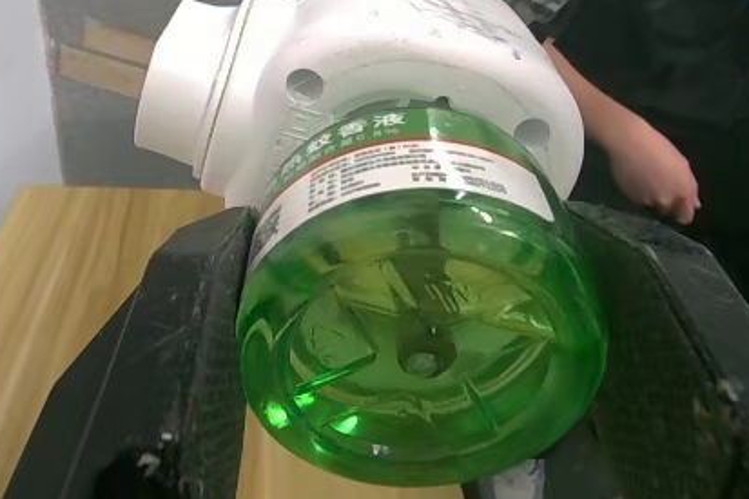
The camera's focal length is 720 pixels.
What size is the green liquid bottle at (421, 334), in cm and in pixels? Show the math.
Physical span ~ 4.7 cm
Edge pixels: (403, 110), (434, 482)
Apparent span = sqrt((434 - 403)**2 + (482 - 110)**2) = 373 px
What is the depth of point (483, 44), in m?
0.099
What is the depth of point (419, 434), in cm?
8.7
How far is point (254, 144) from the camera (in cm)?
10.7
